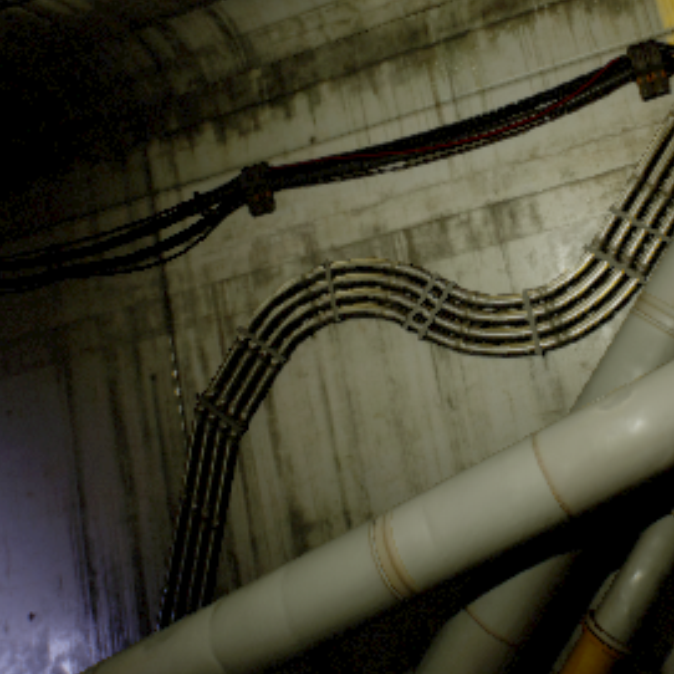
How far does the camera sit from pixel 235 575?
244 inches

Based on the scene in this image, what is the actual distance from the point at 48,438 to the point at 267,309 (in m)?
2.17

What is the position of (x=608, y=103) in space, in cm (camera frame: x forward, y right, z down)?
(508, 186, -160)

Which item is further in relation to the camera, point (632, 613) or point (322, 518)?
point (322, 518)

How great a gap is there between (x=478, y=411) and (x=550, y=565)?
4.00 feet

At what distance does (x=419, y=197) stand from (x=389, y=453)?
182 cm

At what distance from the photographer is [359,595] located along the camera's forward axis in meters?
4.49

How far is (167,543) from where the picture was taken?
645cm

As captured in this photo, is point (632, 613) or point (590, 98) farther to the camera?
point (590, 98)

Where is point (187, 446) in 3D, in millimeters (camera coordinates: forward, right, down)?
(6402, -1058, 775)

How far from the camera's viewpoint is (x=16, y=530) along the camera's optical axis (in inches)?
277

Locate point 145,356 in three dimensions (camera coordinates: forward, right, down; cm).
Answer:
(658, -142, 11)

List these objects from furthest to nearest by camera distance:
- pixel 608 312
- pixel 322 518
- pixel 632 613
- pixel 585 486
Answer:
pixel 322 518 → pixel 608 312 → pixel 632 613 → pixel 585 486

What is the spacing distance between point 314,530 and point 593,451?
8.38 ft

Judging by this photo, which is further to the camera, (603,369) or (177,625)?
(177,625)

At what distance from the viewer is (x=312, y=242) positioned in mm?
6004

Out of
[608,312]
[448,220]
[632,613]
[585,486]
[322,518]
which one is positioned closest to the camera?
[585,486]

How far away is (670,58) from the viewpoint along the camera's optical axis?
190 inches

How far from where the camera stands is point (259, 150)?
6206mm

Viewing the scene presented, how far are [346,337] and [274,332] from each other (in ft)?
1.78

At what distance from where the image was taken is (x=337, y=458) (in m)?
5.89

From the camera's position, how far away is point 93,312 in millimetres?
6797

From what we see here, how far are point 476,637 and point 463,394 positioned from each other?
1530mm
